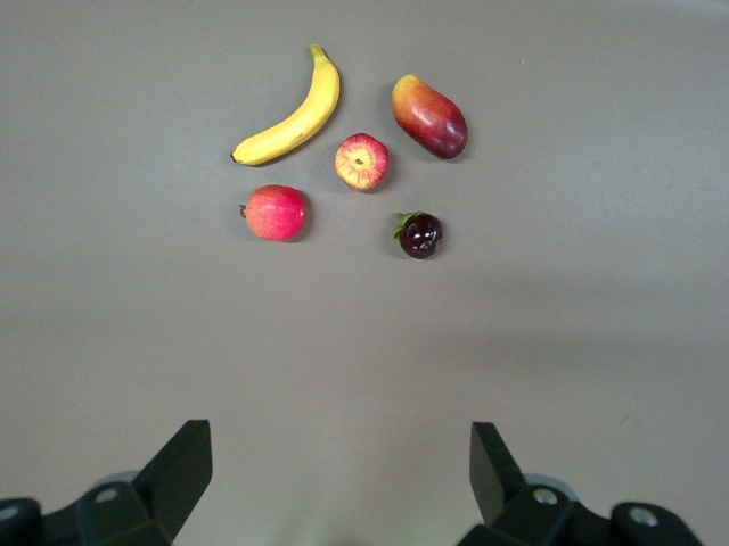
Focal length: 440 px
Q: As seen in the photo, which lies farther from the camera: the banana @ (295, 113) or the surface at (358, 511)?
A: The surface at (358, 511)
Q: How far back from the lens is the surface at (59, 412)? In mm, please.
A: About 709 mm
Q: What distance is the surface at (687, 378) from the camera at? In mm, please.
A: About 630 mm
Q: If I'm looking through this camera, how far away is the surface at (623, 225)? In mm, please.
A: About 606 mm
Q: From where this photo was taken, how far away is the surface at (0, 211)? In mm, please.
A: About 664 mm
